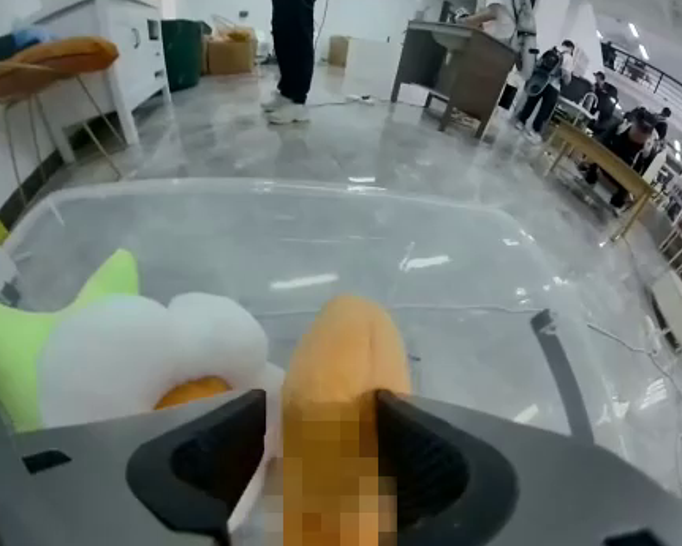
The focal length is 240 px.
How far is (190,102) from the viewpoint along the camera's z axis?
4.786 feet

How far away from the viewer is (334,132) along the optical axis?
1.193m

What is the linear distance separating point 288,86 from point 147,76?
37.01 inches

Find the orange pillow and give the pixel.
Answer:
(342, 339)

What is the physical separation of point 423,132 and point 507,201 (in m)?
0.825

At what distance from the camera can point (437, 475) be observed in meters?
0.062

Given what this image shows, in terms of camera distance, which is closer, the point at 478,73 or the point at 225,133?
the point at 225,133

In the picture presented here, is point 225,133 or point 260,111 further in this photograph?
point 260,111

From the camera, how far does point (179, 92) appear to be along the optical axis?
1.711m

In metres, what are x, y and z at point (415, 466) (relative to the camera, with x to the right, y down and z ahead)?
(0.029, 0.072, 0.074)

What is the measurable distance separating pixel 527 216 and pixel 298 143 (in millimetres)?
1137

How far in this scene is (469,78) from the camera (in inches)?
52.93

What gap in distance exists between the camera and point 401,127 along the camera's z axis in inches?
57.82

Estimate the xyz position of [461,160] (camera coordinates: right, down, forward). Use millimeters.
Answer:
(706, -651, 1257)

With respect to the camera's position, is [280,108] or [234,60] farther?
[234,60]

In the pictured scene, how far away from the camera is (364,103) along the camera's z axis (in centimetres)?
182.4

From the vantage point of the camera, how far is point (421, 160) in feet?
3.654

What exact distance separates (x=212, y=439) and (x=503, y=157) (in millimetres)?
2206
